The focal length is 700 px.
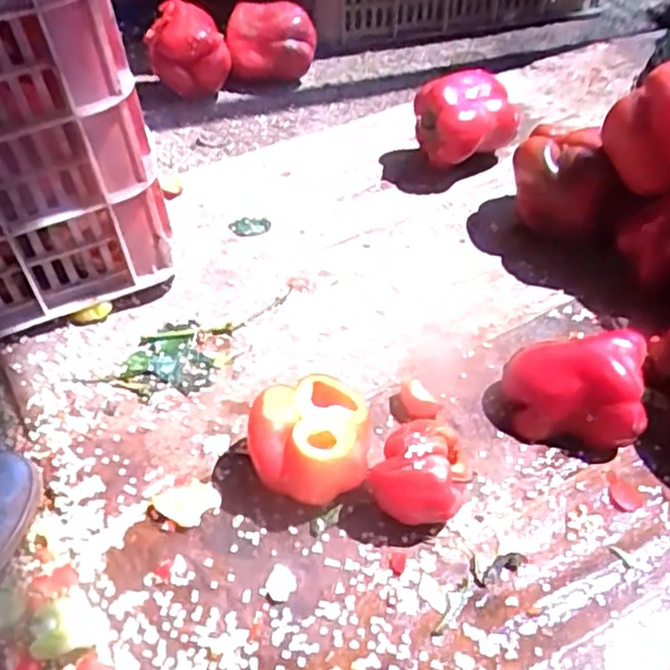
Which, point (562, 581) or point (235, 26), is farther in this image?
point (235, 26)

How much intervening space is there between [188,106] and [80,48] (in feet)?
1.63

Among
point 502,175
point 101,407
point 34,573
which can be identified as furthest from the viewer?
point 502,175

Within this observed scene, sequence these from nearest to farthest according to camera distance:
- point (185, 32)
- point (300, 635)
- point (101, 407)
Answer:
1. point (300, 635)
2. point (101, 407)
3. point (185, 32)

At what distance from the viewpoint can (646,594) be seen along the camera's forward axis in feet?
1.54

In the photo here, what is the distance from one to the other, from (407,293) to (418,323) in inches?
1.69

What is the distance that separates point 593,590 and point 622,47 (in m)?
0.83

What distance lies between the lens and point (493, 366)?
2.007ft

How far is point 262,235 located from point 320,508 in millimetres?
330

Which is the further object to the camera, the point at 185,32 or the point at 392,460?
the point at 185,32

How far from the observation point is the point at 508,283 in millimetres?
687

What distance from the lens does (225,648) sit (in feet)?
1.48

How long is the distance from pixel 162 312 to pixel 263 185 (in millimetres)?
223

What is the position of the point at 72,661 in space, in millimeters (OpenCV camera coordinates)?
(-168, 209, 450)

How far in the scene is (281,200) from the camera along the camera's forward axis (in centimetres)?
79.2

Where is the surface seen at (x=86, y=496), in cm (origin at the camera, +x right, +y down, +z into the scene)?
(-18.7, 12.2, 52.9)

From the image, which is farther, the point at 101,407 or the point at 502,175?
the point at 502,175

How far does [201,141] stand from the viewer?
90.8 centimetres

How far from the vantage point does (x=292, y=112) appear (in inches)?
37.90

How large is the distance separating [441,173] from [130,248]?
0.36 m

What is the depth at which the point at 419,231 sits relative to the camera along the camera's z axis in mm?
748

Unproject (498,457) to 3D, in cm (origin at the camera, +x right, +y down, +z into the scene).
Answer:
(12.8, 9.6, 55.0)

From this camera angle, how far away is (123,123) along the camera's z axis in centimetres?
56.7
